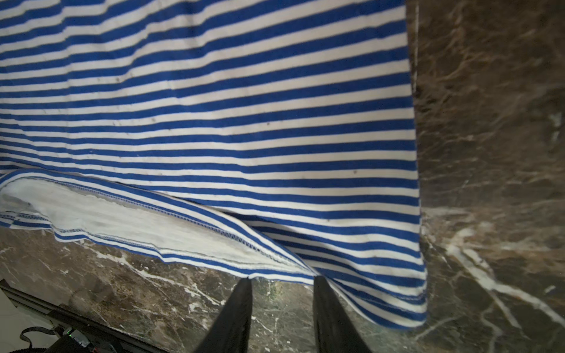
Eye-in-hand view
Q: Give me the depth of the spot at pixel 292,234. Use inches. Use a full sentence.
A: The estimated depth of the spot at pixel 292,234 from the camera is 5.4 inches.
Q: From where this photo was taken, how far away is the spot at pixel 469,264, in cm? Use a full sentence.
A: The spot at pixel 469,264 sits 10.9 centimeters from the camera.
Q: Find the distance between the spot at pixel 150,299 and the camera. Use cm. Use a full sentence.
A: The z-distance from the camera to the spot at pixel 150,299 is 24.7 centimeters.
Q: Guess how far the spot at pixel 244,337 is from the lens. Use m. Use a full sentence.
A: The range from the camera to the spot at pixel 244,337 is 0.080 meters.
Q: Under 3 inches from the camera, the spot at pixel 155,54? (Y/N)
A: N.
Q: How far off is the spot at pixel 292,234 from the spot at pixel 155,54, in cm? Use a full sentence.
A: The vector from the spot at pixel 155,54 to the spot at pixel 292,234 has a length of 13.7 centimeters.
